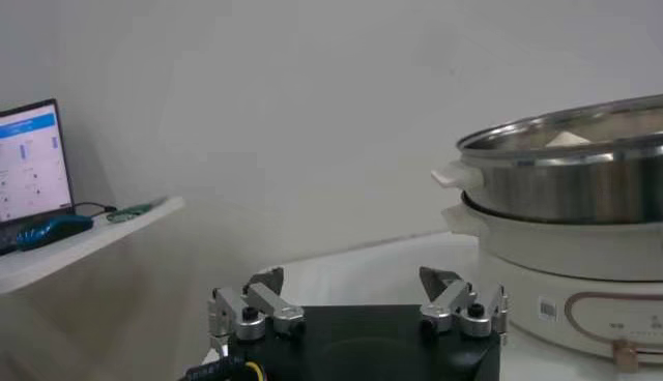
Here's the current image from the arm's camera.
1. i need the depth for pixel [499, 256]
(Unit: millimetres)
Looks like 385 millimetres.
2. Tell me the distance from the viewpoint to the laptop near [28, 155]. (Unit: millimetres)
Its depth is about 693 millimetres.
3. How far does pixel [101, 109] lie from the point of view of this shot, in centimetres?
Depth: 73.5 centimetres.
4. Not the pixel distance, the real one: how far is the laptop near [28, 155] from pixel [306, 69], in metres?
It's about 0.598 metres.
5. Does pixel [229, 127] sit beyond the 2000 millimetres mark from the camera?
no
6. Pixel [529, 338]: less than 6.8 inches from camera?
no
